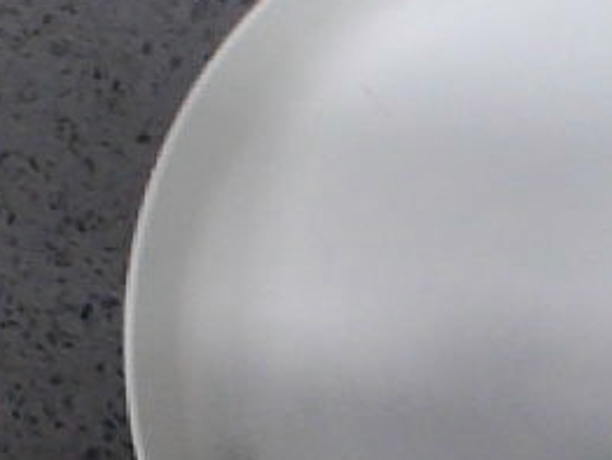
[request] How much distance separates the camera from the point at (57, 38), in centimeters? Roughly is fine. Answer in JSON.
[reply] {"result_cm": 25}
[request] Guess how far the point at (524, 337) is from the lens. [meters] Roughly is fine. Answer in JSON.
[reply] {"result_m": 0.22}
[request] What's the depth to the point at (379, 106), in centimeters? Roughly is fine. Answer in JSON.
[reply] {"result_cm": 24}
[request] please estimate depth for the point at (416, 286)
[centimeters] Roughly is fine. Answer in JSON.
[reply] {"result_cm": 23}
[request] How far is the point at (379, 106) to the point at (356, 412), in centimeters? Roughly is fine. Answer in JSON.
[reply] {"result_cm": 6}
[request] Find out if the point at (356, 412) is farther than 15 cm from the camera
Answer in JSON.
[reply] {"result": true}
